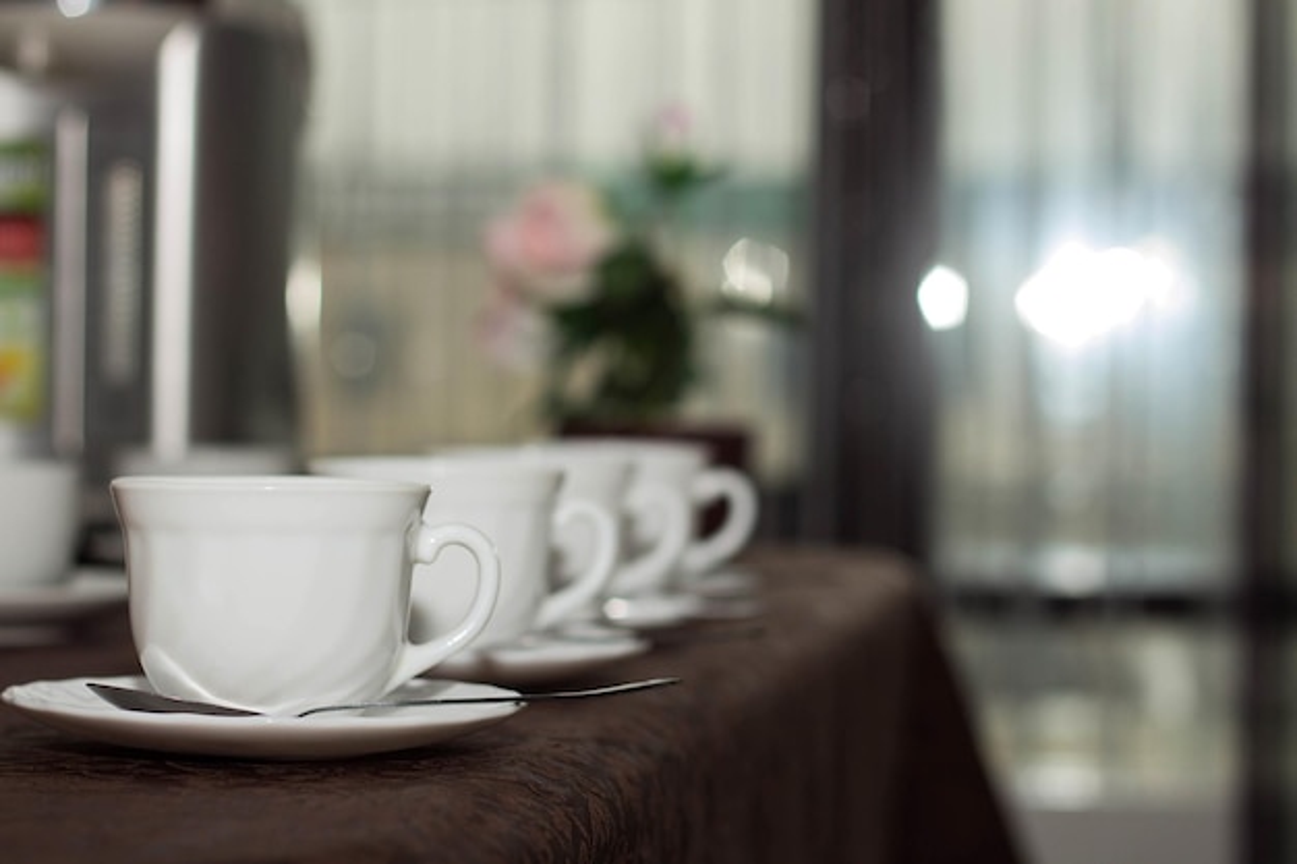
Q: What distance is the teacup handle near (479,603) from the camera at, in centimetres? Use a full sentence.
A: The range from the camera to the teacup handle near (479,603) is 83.2 centimetres.
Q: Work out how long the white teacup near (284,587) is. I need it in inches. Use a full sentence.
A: In the real world, the longest dimension of the white teacup near (284,587) is about 4.0 inches.
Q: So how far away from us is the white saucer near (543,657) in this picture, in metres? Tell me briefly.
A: The depth of the white saucer near (543,657) is 0.896 metres.
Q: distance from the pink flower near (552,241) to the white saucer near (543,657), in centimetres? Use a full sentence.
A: Measured in 3D, the distance from the pink flower near (552,241) to the white saucer near (543,657) is 100.1 centimetres.
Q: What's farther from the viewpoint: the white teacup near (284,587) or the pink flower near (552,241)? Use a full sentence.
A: Of the white teacup near (284,587) and the pink flower near (552,241), the more remote from the camera is the pink flower.
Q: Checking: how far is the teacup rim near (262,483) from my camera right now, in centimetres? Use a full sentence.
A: The camera is separated from the teacup rim near (262,483) by 77.0 centimetres.
